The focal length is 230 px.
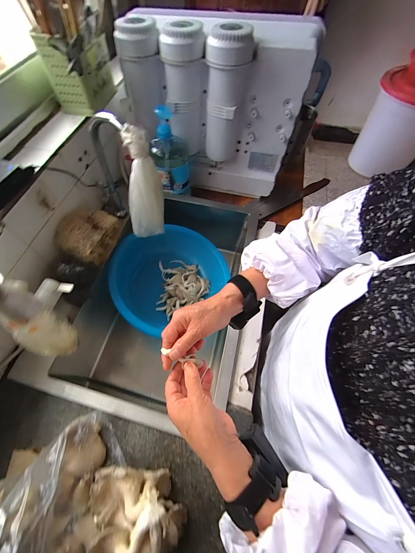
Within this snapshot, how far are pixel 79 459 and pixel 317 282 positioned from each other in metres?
0.49

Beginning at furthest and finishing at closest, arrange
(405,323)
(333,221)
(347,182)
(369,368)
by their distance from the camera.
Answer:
(347,182), (333,221), (369,368), (405,323)

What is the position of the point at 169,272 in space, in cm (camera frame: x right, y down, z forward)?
(-12.9, -1.3, 73.6)

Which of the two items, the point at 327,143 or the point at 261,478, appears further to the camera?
the point at 327,143

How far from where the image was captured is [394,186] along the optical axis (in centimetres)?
26.4

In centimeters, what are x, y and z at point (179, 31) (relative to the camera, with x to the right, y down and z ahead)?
(-6.2, -51.1, 47.5)

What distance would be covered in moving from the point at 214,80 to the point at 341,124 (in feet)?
7.06

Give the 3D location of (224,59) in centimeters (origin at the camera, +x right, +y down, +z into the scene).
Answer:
(3.2, -45.1, 48.0)

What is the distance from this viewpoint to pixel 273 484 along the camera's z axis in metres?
0.26

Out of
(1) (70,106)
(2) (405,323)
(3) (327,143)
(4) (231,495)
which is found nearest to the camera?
(2) (405,323)

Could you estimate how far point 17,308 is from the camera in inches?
8.12

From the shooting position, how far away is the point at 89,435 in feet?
1.23

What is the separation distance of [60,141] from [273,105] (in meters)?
0.51

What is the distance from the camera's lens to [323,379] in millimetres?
216

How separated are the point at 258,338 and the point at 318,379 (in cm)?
30.2

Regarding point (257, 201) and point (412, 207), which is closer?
point (412, 207)

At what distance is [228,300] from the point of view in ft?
1.16

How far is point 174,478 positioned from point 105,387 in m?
0.29

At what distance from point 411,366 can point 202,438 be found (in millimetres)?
215

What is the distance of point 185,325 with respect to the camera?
1.132ft

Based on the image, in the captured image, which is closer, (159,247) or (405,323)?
(405,323)

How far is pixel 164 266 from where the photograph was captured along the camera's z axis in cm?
78.0

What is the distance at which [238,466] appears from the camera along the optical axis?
26.0 centimetres
